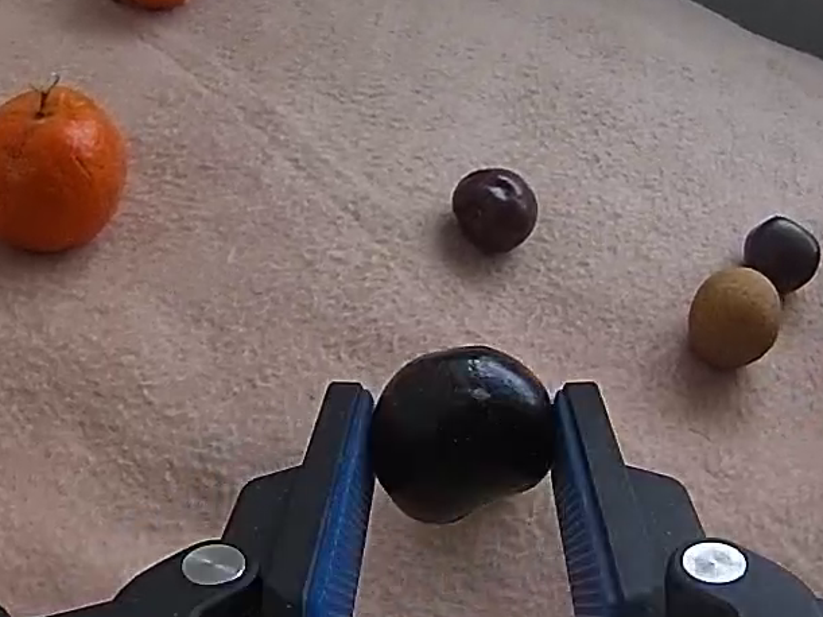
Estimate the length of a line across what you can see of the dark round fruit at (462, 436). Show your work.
Actual size ≈ 2.2 cm
Endpoints: (428, 356), (489, 500)
Apparent size = √((489 - 428)² + (500 - 356)²) = 156 px
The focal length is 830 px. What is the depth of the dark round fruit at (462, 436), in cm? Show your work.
Distance from the camera = focal length × actual size / apparent size = 830 × 2.2 / 156 = 11.7 cm
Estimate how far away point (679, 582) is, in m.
0.076
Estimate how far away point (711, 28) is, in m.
0.373
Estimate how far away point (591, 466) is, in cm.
9.9
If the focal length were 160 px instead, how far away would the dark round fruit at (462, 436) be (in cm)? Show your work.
Distance from the camera = focal length × actual size / apparent size = 160 × 2.2 / 156 = 2.3 cm
